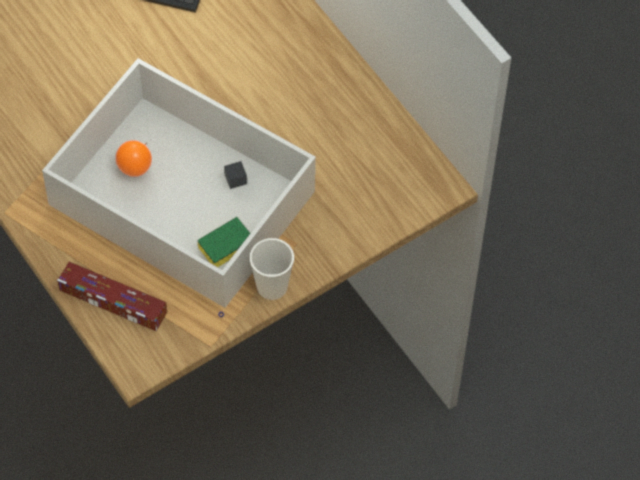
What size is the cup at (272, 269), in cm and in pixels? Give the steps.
Real size ≈ 11.6 cm
Endpoints: (272, 238), (272, 299)
Size in pixels = 299 − 238 = 61 px
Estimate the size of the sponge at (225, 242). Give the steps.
Real size ≈ 9.6 cm
Endpoints: (204, 255), (247, 229)
Size in pixels = √((247 − 204)² + (255 − 229)²) = 50 px
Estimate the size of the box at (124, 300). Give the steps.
Real size ≈ 20.5 cm
Endpoints: (61, 274), (163, 317)
Size in pixels = √((163 − 61)² + (317 − 274)²) = 111 px
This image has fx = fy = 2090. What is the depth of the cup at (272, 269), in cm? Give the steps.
Distance = focal length × real size / size in pixels = 2090 × 11.6 / 61 = 397.4 cm
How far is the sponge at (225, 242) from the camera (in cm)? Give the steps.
Distance = focal length × real size / size in pixels = 2090 × 9.6 / 50 = 401.3 cm
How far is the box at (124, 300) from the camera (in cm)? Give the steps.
Distance = focal length × real size / size in pixels = 2090 × 20.5 / 111 = 386.0 cm
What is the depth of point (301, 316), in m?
4.83
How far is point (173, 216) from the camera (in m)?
3.90
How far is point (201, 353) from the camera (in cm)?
375.7
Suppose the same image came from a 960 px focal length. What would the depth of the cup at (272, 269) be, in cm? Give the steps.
Distance = focal length × real size / size in pixels = 960 × 11.6 / 61 = 182.6 cm
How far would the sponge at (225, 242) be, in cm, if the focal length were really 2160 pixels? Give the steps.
Distance = focal length × real size / size in pixels = 2160 × 9.6 / 50 = 414.7 cm
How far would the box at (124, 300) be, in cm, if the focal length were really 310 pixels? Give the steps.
Distance = focal length × real size / size in pixels = 310 × 20.5 / 111 = 57.3 cm
